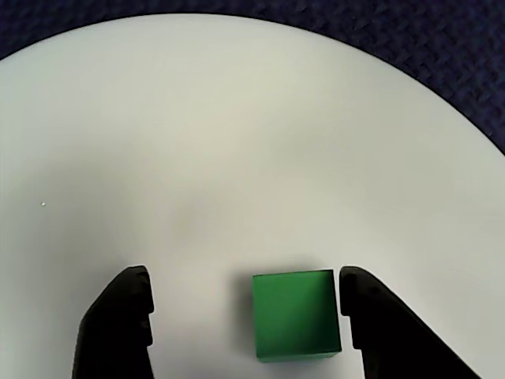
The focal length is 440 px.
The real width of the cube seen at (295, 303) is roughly two centimetres.
